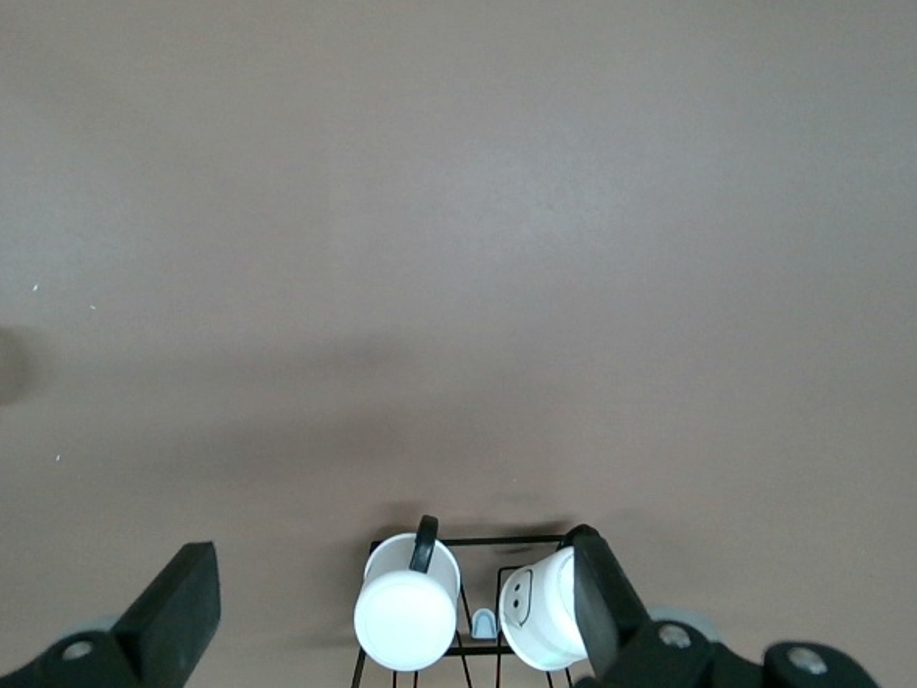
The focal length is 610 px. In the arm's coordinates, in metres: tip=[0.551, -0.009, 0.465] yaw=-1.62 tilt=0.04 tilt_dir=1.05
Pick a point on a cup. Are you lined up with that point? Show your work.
Cup: at (407, 601)
Where the gripper would land: (440, 344)
Offset right in the image ≈ -0.026 m
Offset up in the image ≈ -0.199 m
Image right, in the arm's axes = (cos(yaw), sin(yaw)) = (cos(-1.62), sin(-1.62)) = (-0.049, -0.999)
Image up, in the arm's axes = (-sin(yaw), cos(yaw)) = (0.999, -0.049)
Move = offset right × image right + offset up × image up = -0.026 × (-0.049, -0.999) + (-0.199) × (0.999, -0.049) = (-0.198, 0.036) m
Target = tip + move = (0.551, -0.009) + (-0.198, 0.036) = (0.353, 0.027) m
Distance to move = √((-0.198)² + 0.036²) = 0.201 m
Lined up (within 0.02 m)? 0.201 ≥ 0.02, so no
